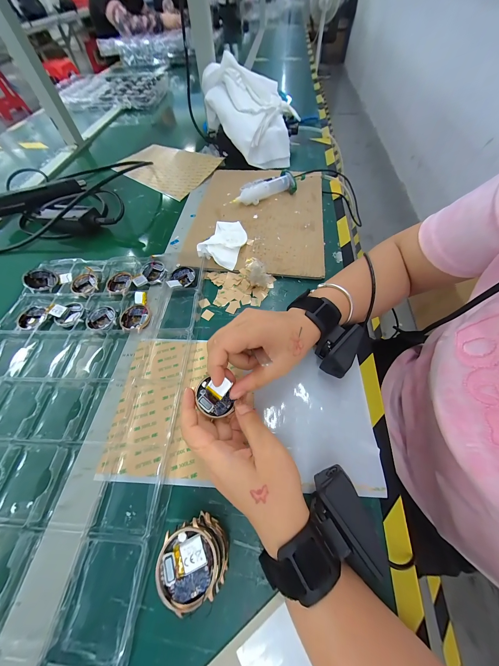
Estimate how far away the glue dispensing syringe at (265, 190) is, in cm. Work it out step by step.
Opposite edges: (232, 201), (296, 182)
True span ≈ 13.8 cm
Apparent span = √((296 − 232)² + (201 − 182)²) = 67 px
Focal length ≈ 220 px
Depth = focal length × true span ÷ apparent span = 220 × 13.8 ÷ 67 = 45.3 cm
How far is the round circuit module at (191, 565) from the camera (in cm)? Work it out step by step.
Opposite edges: (187, 525), (187, 613)
True span ≈ 6.5 cm
Apparent span = 613 − 525 = 88 px
Depth = focal length × true span ÷ apparent span = 220 × 6.5 ÷ 88 = 16.2 cm
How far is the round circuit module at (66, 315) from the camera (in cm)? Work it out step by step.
Opposite edges: (48, 311), (83, 311)
True span ≈ 5.6 cm
Apparent span = 83 − 48 = 35 px
Depth = focal length × true span ÷ apparent span = 220 × 5.6 ÷ 35 = 35.2 cm
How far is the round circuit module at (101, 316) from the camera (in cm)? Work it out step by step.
Opposite edges: (87, 318), (116, 318)
True span ≈ 4.5 cm
Apparent span = 116 − 87 = 29 px
Depth = focal length × true span ÷ apparent span = 220 × 4.5 ÷ 29 = 34.1 cm
